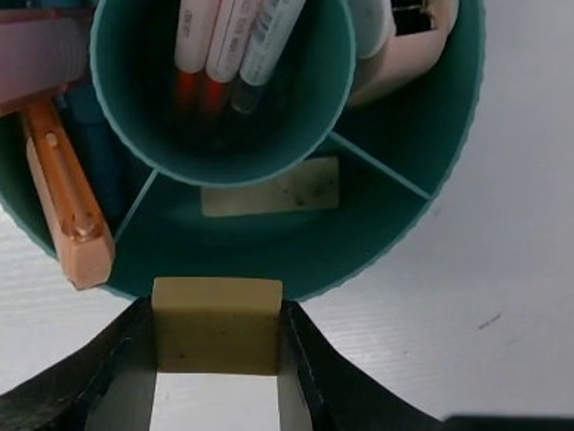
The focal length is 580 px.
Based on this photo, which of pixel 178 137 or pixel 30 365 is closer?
pixel 178 137

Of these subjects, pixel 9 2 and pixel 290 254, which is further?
pixel 290 254

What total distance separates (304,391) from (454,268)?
8.42 inches

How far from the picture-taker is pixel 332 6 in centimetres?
14.1

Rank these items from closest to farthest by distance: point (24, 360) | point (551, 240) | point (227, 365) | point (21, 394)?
point (21, 394), point (227, 365), point (24, 360), point (551, 240)

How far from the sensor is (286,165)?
5.71 inches

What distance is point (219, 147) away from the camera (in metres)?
0.21

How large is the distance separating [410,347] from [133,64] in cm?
19.6

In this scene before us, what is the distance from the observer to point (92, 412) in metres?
0.08

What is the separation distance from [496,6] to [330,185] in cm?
11.4

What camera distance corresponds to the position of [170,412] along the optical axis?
0.28m

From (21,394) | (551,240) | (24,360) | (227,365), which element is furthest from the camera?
(551,240)

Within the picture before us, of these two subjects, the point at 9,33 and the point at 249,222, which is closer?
the point at 9,33

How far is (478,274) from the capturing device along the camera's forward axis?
28.9 centimetres

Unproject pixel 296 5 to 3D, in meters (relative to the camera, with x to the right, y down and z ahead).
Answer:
(0.002, -0.049, 0.138)

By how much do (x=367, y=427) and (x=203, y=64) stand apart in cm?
12.7

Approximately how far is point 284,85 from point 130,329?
4.42 inches

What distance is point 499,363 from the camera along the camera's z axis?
302 mm

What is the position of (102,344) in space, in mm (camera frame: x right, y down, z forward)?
(-35, 24, 107)

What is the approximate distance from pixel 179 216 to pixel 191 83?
0.07 meters

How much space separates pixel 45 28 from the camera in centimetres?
16.2

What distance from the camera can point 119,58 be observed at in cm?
15.3

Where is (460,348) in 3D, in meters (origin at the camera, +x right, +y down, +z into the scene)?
(0.087, 0.067, 0.297)
